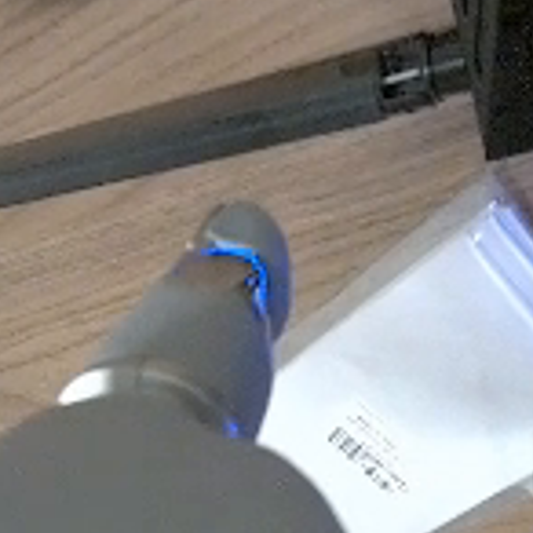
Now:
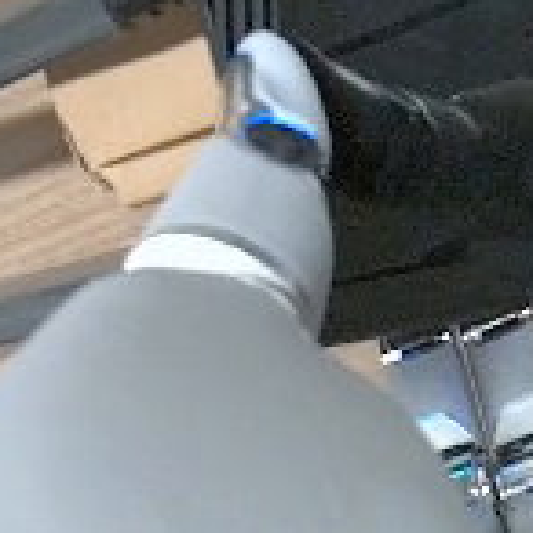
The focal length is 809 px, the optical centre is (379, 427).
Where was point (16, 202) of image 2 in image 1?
out of view
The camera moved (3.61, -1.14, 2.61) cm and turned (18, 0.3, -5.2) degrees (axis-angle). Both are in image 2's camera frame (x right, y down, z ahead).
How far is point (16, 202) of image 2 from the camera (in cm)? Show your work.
Same point in image 1: out of view, so can't triangulate
Depth by eye ≈ 26.6 cm
